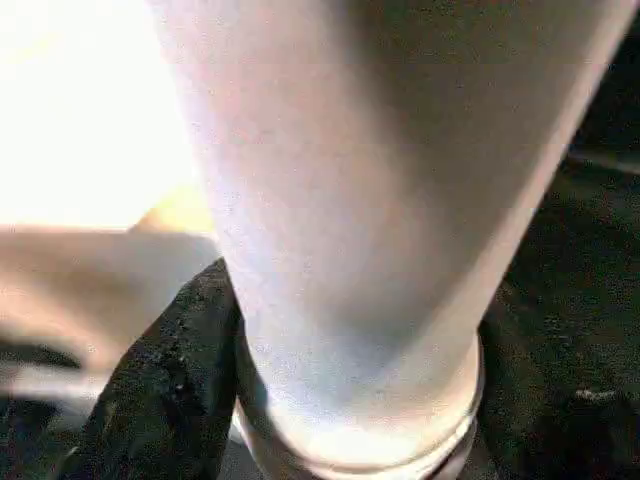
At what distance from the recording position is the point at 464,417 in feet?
0.250

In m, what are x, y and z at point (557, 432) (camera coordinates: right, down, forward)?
(0.037, 0.030, 0.062)

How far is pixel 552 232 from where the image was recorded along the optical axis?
0.503 feet

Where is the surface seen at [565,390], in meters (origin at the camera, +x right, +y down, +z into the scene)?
(0.039, 0.023, 0.062)

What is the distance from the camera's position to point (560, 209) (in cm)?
16.0

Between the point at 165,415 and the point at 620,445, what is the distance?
67mm

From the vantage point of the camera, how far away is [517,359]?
7.0 cm

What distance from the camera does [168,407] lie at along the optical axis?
62 mm

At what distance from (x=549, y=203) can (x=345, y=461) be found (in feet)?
0.456

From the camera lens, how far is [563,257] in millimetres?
145

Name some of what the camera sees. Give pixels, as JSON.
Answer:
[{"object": "tube", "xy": [350, 200]}]

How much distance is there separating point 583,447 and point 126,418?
0.069 meters

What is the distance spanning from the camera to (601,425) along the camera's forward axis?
0.057m

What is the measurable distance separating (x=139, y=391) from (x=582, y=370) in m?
0.070

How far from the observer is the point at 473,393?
7.5cm
